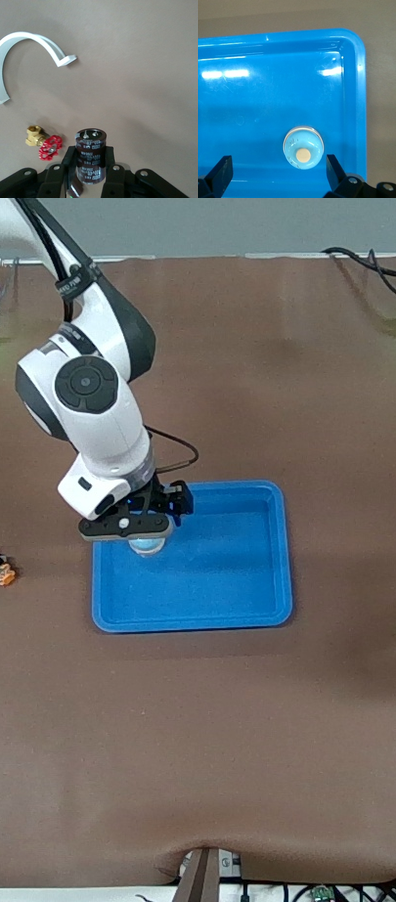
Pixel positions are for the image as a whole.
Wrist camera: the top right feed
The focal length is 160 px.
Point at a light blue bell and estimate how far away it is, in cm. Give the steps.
Location: (303, 154)
Endpoints: (303, 126), (303, 169)
Apparent size = 169 - 126 = 43 px
Real size ≈ 6.2 cm
Distance = focal length · real size / apparent size = 160 · 6.2 / 43 = 23.1 cm
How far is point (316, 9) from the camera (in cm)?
24.7
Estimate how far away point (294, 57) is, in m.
0.252
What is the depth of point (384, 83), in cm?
24.4
